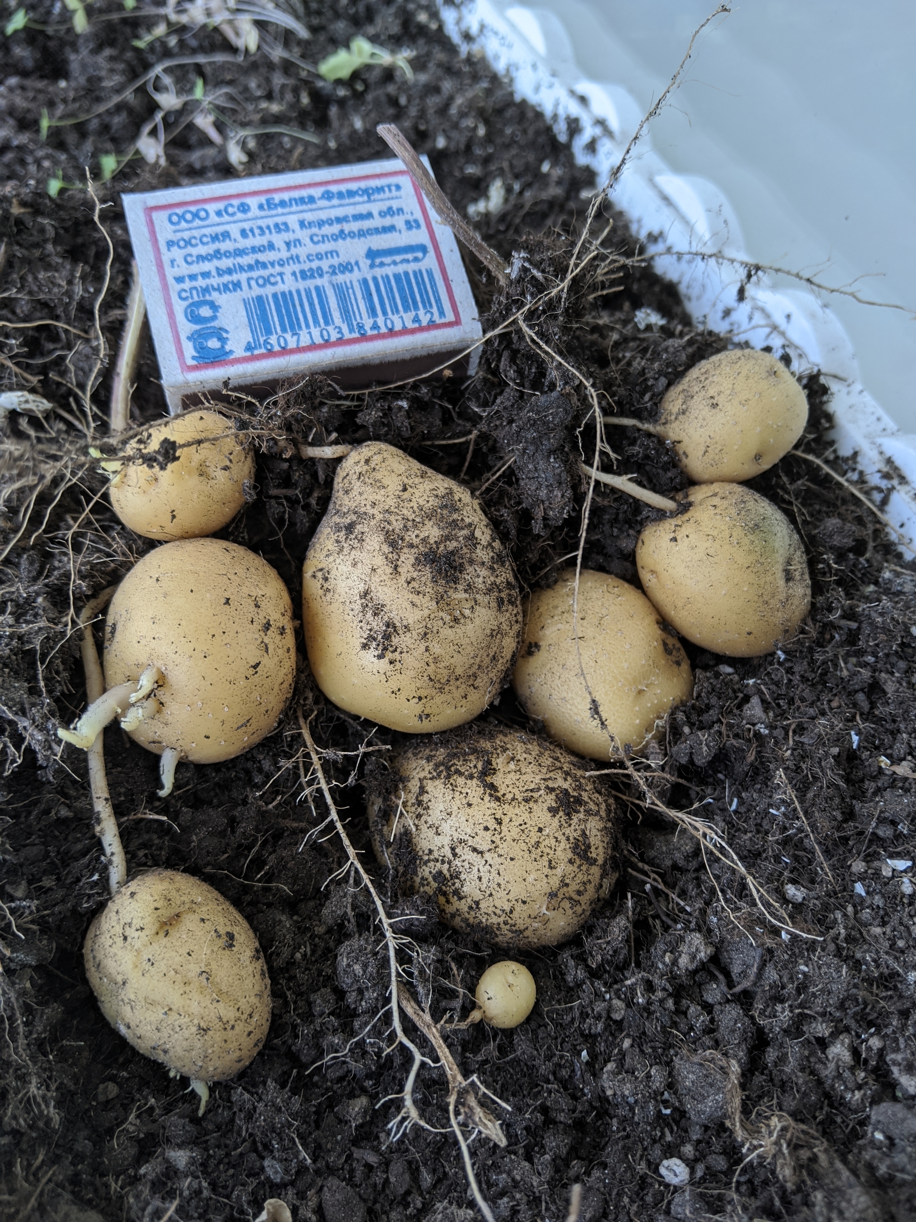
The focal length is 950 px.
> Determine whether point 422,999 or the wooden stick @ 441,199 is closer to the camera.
point 422,999
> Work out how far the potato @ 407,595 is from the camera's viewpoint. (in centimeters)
around 14.1 centimeters
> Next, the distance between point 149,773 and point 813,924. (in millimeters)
around 102 millimeters
